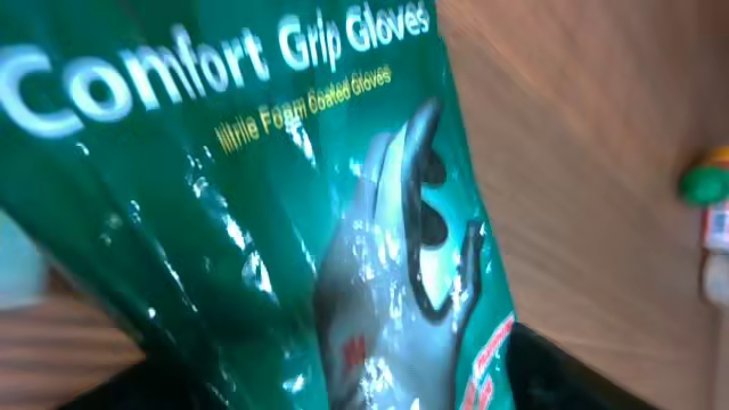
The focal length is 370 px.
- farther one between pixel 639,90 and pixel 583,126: Pixel 639,90
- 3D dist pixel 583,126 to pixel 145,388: 0.26 metres
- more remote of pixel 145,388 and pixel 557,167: Pixel 557,167
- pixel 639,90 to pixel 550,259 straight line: 0.20 metres
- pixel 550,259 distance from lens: 0.21 metres
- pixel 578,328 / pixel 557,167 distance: 0.11 metres
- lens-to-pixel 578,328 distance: 0.24 metres
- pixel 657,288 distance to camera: 0.34 metres
